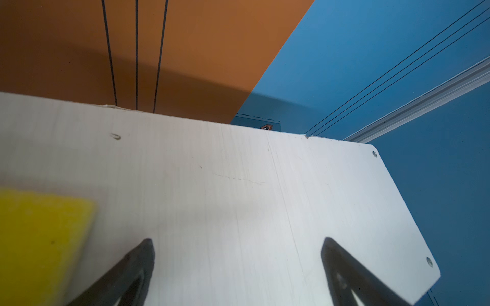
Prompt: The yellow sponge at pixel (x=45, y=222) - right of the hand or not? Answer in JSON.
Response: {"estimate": false}

